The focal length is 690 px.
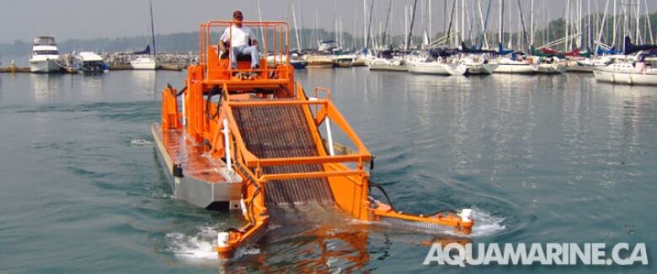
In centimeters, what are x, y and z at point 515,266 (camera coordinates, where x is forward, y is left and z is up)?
(1040, -282, -195)

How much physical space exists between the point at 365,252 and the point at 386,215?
92cm

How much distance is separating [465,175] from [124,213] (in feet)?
26.6

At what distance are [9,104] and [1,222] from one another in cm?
2709

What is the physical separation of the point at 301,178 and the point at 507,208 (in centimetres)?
431

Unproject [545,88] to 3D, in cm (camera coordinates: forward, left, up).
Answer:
(5150, -1617, 364)

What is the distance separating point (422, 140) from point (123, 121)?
1365 cm

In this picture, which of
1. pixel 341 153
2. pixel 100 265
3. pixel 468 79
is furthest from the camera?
pixel 468 79

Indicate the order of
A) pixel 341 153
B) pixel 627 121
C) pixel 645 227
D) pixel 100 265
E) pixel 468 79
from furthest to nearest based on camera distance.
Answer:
pixel 468 79, pixel 627 121, pixel 341 153, pixel 645 227, pixel 100 265

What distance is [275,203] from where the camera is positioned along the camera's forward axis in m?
12.6

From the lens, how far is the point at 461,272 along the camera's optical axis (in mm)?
10125

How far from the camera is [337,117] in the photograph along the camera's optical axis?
13320 mm

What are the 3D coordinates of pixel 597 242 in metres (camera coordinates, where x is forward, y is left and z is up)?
(11.72, -4.56, -1.79)

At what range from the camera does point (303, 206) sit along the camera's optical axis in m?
12.6

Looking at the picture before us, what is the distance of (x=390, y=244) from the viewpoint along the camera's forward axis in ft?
36.2

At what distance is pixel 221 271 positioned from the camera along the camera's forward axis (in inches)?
389

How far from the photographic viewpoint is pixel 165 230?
12.1 meters

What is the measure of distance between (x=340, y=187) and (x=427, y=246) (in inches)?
88.5

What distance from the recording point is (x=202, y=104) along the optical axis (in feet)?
54.1

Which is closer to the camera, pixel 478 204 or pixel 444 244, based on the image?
pixel 444 244

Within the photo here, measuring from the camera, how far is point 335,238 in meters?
11.2

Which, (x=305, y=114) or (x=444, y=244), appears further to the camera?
(x=305, y=114)

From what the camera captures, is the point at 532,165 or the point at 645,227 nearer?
the point at 645,227
